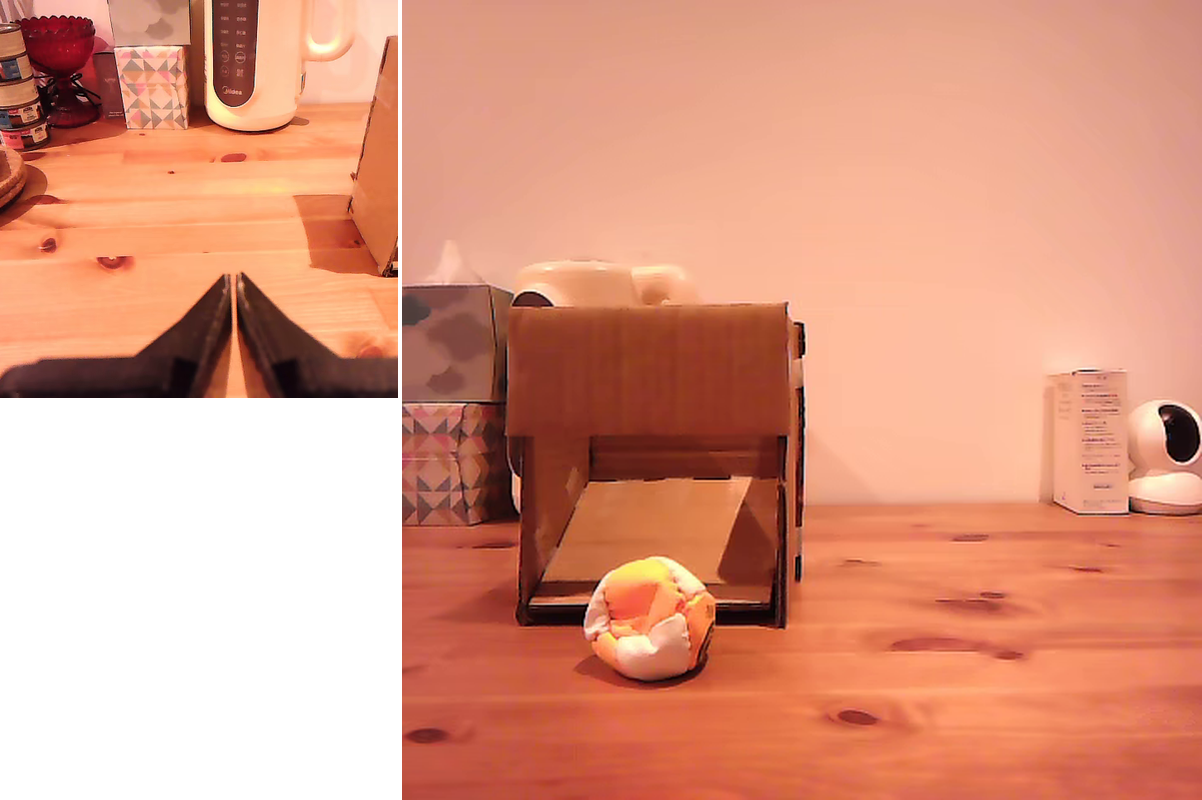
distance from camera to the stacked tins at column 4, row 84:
49.5 cm.
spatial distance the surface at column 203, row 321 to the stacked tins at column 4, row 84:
50.6 cm.
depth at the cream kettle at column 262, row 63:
52.5 cm.
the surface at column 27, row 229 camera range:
40.1 cm.
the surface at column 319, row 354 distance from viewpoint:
7.4 cm.
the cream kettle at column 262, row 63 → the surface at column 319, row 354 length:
50.6 cm.
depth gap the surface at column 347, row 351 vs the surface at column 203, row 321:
16.7 cm.
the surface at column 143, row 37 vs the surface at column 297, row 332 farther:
The surface at column 143, row 37.
